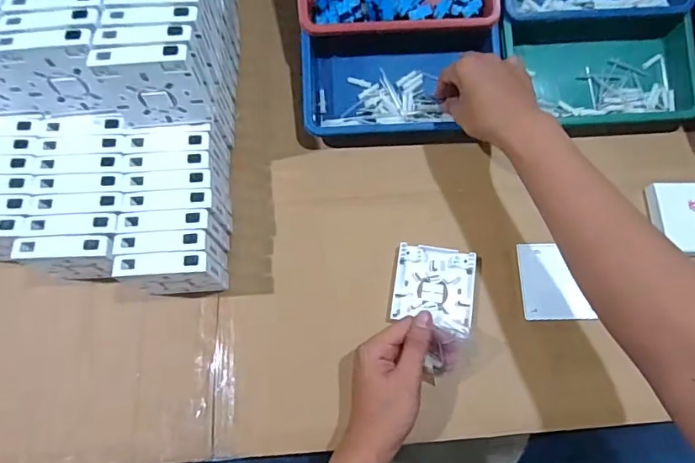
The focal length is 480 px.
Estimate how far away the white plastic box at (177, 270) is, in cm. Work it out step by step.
Opposite edges: (111, 275), (227, 271)
Actual span ~ 11.9 cm
Apparent span = sqrt((227 - 111)**2 + (275 - 271)**2) = 116 px
Depth = focal length * actual span / apparent span = 480 * 11.9 / 116 = 49.2 cm
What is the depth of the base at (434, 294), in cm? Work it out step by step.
Opposite edges: (469, 252), (458, 339)
Actual span ~ 9.7 cm
Apparent span = sqrt((469 - 458)**2 + (339 - 252)**2) = 88 px
Depth = focal length * actual span / apparent span = 480 * 9.7 / 88 = 52.9 cm
